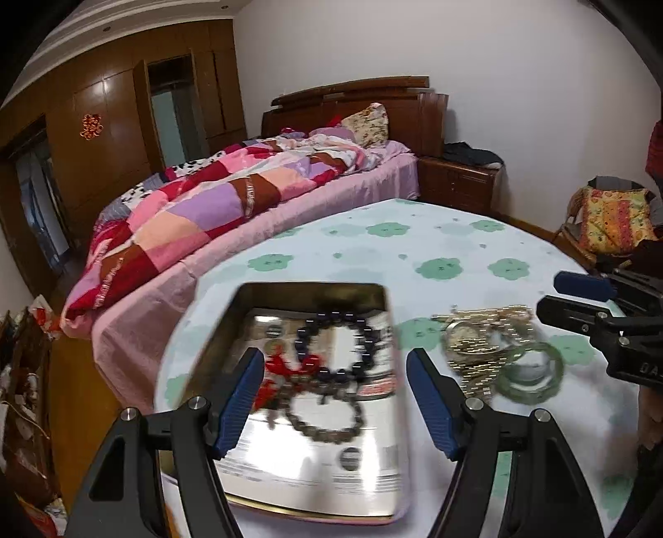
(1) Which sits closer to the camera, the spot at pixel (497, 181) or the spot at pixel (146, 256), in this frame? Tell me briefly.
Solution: The spot at pixel (146, 256) is nearer the lens.
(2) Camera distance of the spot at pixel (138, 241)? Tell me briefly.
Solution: Looks like 66.0 cm.
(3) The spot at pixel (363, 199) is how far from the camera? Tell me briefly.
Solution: Its depth is about 119.2 cm.
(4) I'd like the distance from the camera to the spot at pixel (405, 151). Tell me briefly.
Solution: It's 152.8 cm away.
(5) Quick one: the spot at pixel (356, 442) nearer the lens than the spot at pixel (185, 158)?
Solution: Yes
